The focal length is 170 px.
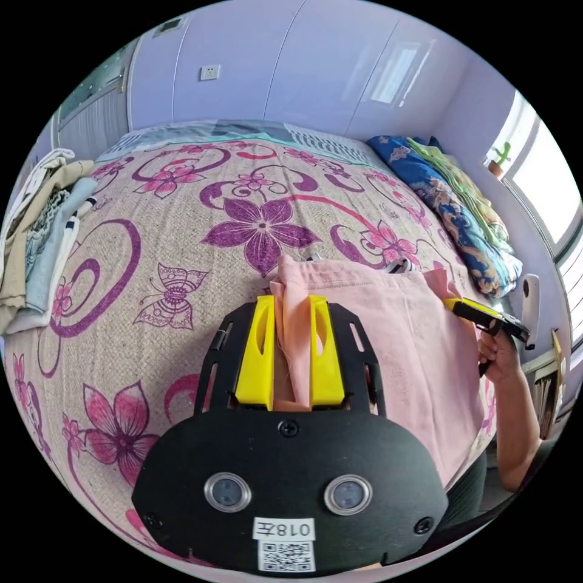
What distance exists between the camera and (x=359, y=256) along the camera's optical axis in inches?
10.86

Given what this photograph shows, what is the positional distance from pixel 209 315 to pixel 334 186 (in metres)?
0.425

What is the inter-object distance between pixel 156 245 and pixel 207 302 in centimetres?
12.9

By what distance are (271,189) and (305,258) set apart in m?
0.180

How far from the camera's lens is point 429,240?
41.2 centimetres

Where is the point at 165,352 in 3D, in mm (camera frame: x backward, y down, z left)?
(-146, 60, 137)

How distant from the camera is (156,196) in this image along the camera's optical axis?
230 millimetres

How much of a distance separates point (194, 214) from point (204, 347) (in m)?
0.213

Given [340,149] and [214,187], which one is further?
[340,149]

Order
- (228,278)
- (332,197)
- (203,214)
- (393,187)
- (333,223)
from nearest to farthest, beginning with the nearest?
1. (228,278)
2. (203,214)
3. (333,223)
4. (332,197)
5. (393,187)

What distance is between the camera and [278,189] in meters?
0.307

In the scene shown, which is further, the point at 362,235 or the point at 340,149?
the point at 340,149

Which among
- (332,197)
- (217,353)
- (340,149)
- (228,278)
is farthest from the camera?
(340,149)

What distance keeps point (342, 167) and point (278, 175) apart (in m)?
0.333

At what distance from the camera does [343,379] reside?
2.65 inches

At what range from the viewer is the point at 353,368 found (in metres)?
0.071

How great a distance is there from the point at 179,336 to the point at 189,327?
0.015 m

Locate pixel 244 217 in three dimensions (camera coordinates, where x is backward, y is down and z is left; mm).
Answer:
(-254, -128, 80)

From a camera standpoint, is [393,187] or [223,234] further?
[393,187]

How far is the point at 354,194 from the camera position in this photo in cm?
39.7

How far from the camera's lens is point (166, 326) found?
0.517 feet

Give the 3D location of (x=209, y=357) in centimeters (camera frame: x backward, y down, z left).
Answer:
(-7.5, 3.0, 4.1)

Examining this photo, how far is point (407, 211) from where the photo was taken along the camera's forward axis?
1.511 feet
